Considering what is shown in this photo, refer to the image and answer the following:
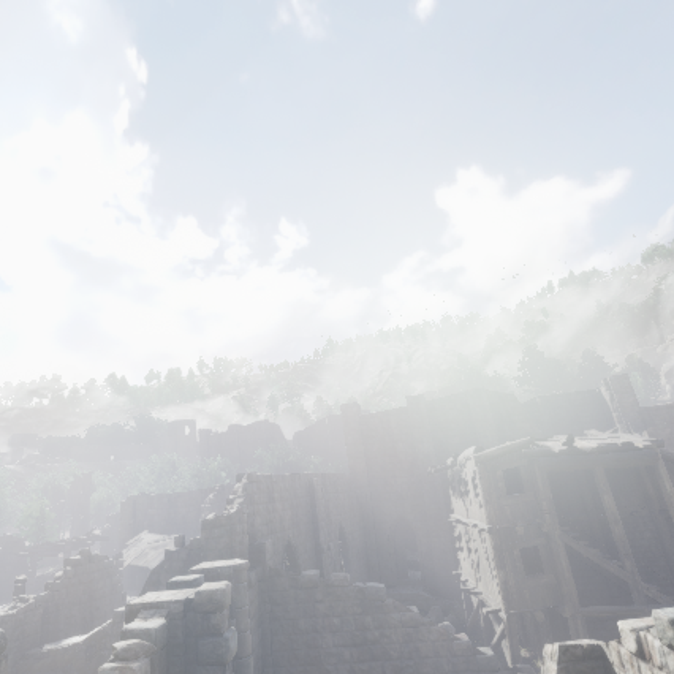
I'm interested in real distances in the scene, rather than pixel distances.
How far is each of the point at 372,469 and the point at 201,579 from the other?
2537 centimetres

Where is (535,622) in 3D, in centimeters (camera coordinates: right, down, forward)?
(845, 1235, 2378)

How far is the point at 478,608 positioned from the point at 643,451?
10531mm

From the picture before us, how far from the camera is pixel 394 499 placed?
121 ft

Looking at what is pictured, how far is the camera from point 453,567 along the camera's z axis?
34.6 meters

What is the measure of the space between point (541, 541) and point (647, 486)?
585 centimetres

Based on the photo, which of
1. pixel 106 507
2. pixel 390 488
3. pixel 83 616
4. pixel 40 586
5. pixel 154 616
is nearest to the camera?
pixel 154 616

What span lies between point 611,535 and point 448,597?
14958 mm

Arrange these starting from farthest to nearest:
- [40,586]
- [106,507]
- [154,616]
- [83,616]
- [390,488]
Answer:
[106,507], [40,586], [390,488], [83,616], [154,616]

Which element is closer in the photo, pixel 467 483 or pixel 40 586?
pixel 467 483

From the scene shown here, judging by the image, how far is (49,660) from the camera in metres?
19.8

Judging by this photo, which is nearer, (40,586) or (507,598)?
(507,598)

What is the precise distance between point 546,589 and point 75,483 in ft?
189

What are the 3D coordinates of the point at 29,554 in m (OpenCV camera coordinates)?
(-25.03, 17.70, 41.04)

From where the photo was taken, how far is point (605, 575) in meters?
21.8

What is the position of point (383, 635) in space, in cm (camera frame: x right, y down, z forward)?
(157, 1074, 1944)

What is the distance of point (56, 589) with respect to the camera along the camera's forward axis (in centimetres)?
2270

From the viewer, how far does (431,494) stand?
36.0 metres

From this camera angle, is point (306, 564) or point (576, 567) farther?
point (306, 564)

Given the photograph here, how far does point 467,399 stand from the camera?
1463 inches

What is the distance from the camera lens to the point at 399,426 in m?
38.0

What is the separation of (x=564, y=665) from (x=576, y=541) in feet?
34.6

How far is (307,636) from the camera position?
19.6 meters
